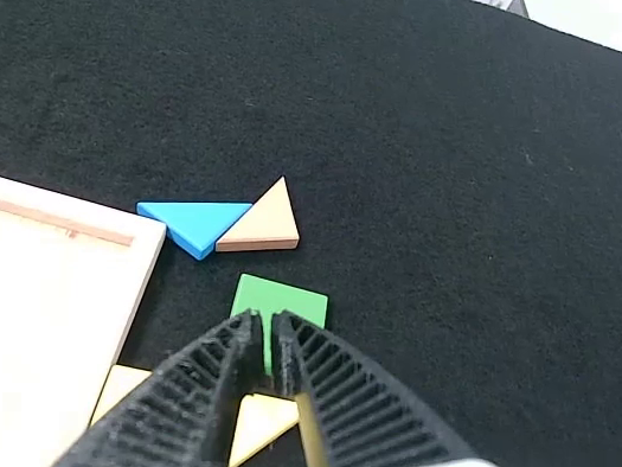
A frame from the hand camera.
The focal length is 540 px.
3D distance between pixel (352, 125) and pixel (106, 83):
11.8 cm
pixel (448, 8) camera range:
34.8 cm
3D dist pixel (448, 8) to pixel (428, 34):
3.6 cm
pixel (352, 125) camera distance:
27.0 cm
